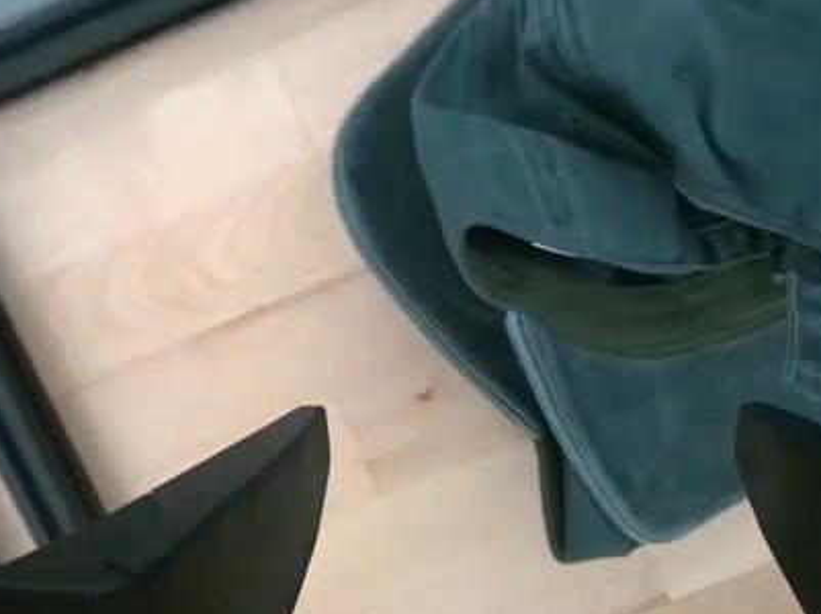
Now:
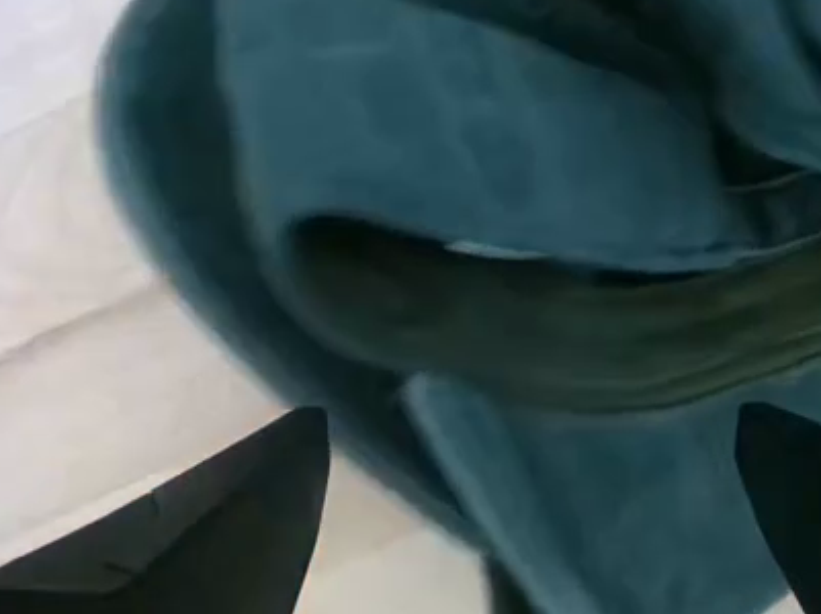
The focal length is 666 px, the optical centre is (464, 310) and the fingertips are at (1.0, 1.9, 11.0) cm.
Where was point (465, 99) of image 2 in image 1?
[539, 174]
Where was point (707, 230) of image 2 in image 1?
[671, 251]
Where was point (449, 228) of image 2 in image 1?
[531, 236]
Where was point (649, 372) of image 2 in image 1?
[643, 336]
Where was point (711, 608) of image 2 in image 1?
[680, 500]
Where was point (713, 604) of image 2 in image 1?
[682, 498]
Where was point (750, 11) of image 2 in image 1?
[687, 132]
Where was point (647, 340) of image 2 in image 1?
[642, 319]
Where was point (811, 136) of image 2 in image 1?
[722, 198]
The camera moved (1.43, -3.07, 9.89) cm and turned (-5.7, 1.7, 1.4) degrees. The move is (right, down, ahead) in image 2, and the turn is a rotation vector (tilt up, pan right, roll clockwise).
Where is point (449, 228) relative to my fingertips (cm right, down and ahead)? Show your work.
Same point in image 1: (531, 236)
Lens distortion: small
Corrected for the turn = (531, 236) rotated by (5.7, -1.7, -1.4) degrees = (509, 167)
Disparity in y = 167 - 228 = -61 px
Pixels from centre = 167 - 310 = -143 px
Depth = (focal length × move down - pixels from centre × move ahead) / disparity = (666 × (-3.07) - (-143) × 9.89) / (-61) = (-2044.62 - (-1414.27)) / (-61) = -630.35 / (-61) = 10.3 cm
Right of the camera = (x - centre x) × depth / focal length = (449 - 464) × 10.3 / 666 = -0.2 cm
Down from the camera = (y - centre y) × depth / focal length = (228 - 310) × 10.3 / 666 = -1.3 cm
Offset = (right, down, depth) - fingertips = (-0.2, -1.3, 10.3) - (1.0, 1.9, 11.0) = (-1.2, -3.2, -0.7) cm
Between the fingers? no
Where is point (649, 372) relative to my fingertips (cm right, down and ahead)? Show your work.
Same point in image 1: (643, 336)
Lens distortion: small
Corrected for the turn = (643, 336) rotated by (5.7, -1.7, -1.4) degrees = (622, 266)
Disparity in y = 266 - 372 = -106 px
Pixels from centre = 266 - 310 = -44 px
Depth = (focal length × move down - pixels from centre × move ahead) / disparity = (666 × (-3.07) - (-44) × 9.89) / (-106) = (-2044.62 - (-435.16)) / (-106) = -1609.46 / (-106) = 15.2 cm
Right of the camera = (x - centre x) × depth / focal length = (649 - 464) × 15.2 / 666 = 4.2 cm
Down from the camera = (y - centre y) × depth / focal length = (372 - 310) × 15.2 / 666 = 1.4 cm
Offset = (right, down, depth) - fingertips = (4.2, 1.4, 15.2) - (1.0, 1.9, 11.0) = (3.2, -0.5, 4.2) cm
Between the fingers? no
